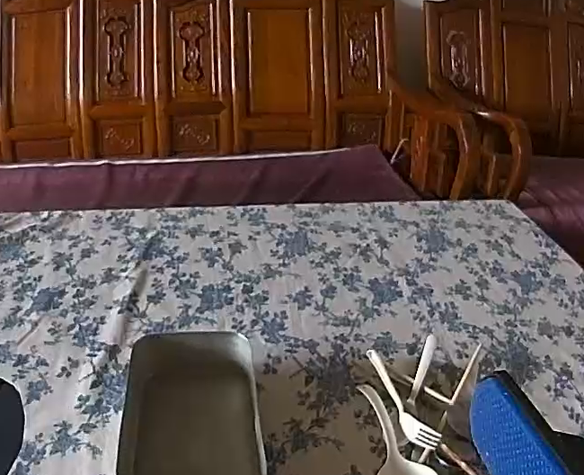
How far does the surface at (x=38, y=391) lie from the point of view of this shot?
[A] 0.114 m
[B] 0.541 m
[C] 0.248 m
B
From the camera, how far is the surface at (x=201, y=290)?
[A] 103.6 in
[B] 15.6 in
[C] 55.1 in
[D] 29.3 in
D
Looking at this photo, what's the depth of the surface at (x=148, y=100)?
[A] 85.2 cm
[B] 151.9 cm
B
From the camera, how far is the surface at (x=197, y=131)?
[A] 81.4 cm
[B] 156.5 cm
B
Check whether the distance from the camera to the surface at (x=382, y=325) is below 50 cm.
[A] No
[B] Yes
A
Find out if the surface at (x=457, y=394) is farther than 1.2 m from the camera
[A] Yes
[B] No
B
